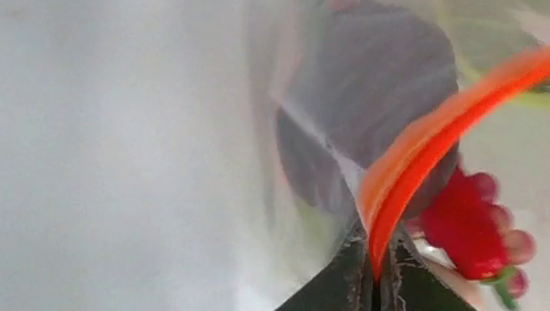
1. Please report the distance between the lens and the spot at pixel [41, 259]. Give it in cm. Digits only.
35.8
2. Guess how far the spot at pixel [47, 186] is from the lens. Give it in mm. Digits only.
358
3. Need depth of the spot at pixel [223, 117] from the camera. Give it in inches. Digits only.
14.5
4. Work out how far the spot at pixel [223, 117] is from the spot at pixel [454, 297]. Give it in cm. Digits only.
28.9
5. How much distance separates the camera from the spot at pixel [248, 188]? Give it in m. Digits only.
0.371
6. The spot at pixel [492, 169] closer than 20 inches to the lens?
yes
